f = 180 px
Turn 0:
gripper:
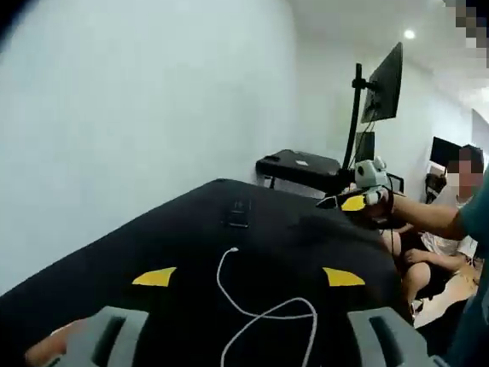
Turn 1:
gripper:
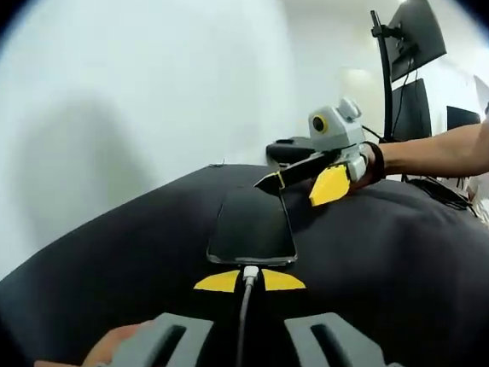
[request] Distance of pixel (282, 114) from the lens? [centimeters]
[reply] about 119.0 cm
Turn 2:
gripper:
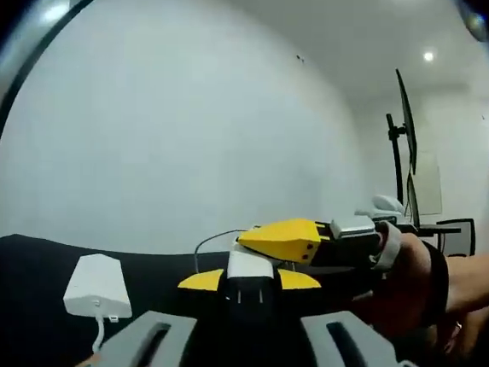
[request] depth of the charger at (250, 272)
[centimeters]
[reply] about 10.2 cm
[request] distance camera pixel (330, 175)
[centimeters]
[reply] about 130.7 cm
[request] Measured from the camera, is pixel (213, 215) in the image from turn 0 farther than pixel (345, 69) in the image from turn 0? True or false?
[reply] false
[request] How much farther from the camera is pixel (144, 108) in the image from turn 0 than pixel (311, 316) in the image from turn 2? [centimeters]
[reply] 31.2 cm
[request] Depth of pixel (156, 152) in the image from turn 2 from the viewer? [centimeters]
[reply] about 57.5 cm
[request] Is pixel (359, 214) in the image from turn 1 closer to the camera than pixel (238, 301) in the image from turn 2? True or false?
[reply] false
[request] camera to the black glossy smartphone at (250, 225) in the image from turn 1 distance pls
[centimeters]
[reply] about 17.8 cm
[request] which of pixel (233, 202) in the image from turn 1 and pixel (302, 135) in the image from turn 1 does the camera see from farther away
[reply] pixel (302, 135) in the image from turn 1
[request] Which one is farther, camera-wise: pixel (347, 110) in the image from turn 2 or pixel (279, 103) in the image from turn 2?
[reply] pixel (347, 110) in the image from turn 2
